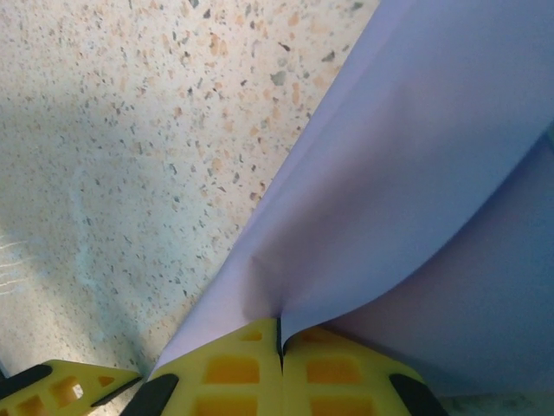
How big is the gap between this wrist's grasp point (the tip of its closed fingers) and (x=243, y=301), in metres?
0.015

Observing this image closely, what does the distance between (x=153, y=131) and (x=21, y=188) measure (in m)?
0.185

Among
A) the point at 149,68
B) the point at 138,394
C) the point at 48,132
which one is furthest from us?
the point at 48,132

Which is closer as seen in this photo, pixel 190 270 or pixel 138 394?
pixel 138 394

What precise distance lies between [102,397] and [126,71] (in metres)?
0.135

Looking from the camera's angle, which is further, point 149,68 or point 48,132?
point 48,132

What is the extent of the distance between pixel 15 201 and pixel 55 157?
0.353 ft

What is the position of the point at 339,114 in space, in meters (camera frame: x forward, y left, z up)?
(0.073, -0.013, 0.021)

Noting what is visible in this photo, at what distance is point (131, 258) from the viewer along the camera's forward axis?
0.150m

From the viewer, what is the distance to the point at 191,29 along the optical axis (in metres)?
0.100

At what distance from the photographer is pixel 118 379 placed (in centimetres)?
15.2

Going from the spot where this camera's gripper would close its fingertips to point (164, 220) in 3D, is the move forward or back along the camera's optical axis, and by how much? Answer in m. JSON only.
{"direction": "forward", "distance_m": 0.034}

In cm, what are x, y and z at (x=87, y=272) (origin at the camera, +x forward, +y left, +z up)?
(18.7, 10.6, -3.4)

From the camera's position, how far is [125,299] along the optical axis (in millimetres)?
161

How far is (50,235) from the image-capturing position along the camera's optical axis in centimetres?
21.7

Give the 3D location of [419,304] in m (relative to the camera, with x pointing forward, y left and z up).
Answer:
(0.070, -0.029, -0.019)

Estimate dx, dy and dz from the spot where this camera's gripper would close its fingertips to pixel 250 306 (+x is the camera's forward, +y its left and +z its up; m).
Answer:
(0.002, 0.009, 0.008)

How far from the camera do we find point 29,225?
24.4 cm

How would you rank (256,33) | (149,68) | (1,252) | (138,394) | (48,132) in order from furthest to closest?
1. (1,252)
2. (48,132)
3. (149,68)
4. (256,33)
5. (138,394)

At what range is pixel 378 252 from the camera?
7.3cm

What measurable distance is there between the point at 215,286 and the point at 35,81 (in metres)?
0.172

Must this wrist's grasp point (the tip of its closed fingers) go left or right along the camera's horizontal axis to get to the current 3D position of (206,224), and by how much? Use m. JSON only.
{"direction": "left", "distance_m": 0.025}

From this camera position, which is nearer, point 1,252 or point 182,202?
point 182,202

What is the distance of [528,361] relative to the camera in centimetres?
6.0

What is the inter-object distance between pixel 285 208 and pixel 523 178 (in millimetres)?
48

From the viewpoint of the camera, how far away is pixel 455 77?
59 mm
